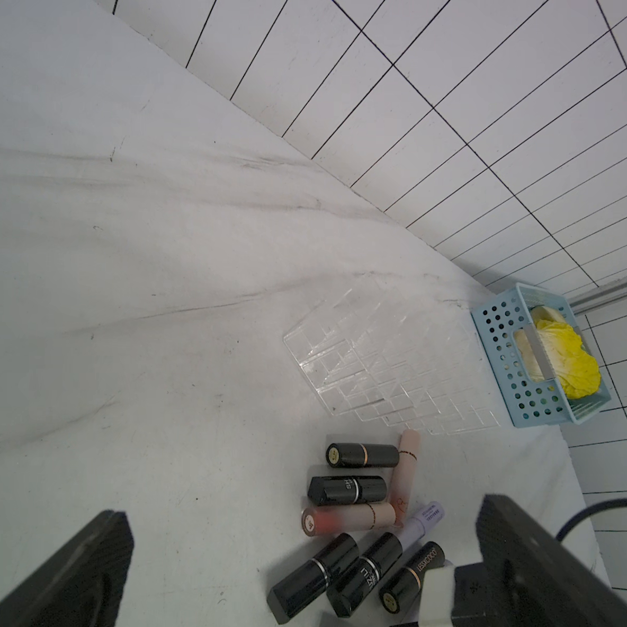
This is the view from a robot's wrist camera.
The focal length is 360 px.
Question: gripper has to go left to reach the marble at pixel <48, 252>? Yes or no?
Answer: yes

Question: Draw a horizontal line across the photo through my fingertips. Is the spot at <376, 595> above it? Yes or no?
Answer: No.

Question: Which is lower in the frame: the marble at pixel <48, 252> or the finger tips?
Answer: The finger tips are lower in the frame.

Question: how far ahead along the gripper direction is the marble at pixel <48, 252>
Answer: 6.3 inches from the fingertips.

